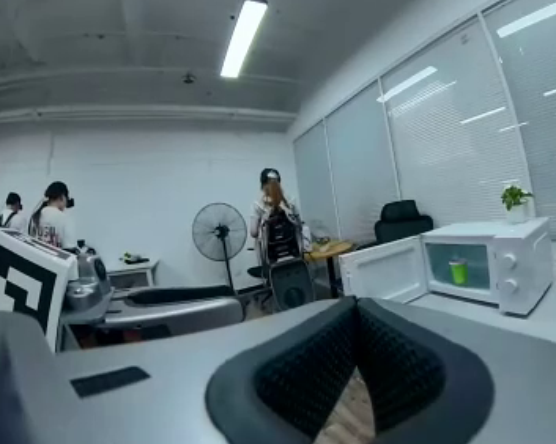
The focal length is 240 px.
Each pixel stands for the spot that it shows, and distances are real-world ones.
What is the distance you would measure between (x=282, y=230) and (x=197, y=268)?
247.9cm

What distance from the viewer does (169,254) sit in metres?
3.958

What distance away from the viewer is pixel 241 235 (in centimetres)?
388.5

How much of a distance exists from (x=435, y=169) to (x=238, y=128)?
3.482 meters

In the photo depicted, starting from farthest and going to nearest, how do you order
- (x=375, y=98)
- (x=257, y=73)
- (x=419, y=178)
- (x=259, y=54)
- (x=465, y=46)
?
(x=257, y=73) → (x=259, y=54) → (x=375, y=98) → (x=419, y=178) → (x=465, y=46)

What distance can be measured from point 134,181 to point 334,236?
3.290 m

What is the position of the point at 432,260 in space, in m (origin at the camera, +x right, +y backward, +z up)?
(0.647, -0.888, -0.195)

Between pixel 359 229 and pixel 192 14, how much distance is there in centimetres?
359.1

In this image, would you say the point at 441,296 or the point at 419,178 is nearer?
the point at 441,296

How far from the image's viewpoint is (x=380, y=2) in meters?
1.693

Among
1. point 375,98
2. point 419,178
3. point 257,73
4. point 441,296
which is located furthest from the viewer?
point 257,73

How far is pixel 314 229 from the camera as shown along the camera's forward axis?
392.1 centimetres

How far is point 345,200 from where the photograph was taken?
2.932 m

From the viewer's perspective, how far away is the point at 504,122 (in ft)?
3.202

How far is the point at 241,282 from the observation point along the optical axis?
4093mm

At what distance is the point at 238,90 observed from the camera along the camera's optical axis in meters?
3.958

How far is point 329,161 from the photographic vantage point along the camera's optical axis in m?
3.151

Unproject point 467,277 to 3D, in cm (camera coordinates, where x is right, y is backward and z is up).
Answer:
(71.0, -74.1, -25.8)

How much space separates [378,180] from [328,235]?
4.646 feet

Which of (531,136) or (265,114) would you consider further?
(265,114)

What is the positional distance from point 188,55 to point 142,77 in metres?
0.917

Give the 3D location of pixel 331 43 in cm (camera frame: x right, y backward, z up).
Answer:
(60.2, -263.7, 244.8)

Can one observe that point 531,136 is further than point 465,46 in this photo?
No
